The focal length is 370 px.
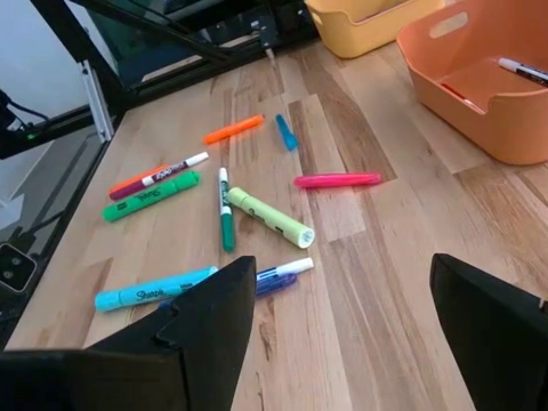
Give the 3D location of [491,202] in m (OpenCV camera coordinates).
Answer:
(0.174, -0.002, 0.279)

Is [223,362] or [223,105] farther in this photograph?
[223,105]

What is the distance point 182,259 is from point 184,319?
0.315 meters

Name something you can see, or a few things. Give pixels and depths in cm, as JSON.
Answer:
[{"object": "wooden table", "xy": [420, 263], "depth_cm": 26.6}, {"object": "white-bodied marker", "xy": [529, 73], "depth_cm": 36.3}, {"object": "yellow bin", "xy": [369, 24], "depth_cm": 52.3}]

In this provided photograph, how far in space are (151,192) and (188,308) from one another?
0.418m

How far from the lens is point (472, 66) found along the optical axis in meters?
0.410

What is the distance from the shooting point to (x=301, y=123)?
479 millimetres

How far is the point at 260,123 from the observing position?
0.520 metres

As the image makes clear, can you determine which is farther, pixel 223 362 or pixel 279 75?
pixel 279 75

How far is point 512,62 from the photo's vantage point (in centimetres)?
38.8

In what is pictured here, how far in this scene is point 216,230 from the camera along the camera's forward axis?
1.270ft

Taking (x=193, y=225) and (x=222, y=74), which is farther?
(x=222, y=74)

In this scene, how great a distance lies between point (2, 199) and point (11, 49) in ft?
3.718

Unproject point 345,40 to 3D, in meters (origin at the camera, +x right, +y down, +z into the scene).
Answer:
(0.107, -0.245, 0.541)

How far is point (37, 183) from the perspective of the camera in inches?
126.11

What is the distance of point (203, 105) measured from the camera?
0.645 meters

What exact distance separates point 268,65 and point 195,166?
0.275m

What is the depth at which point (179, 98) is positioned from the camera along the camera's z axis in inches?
27.91
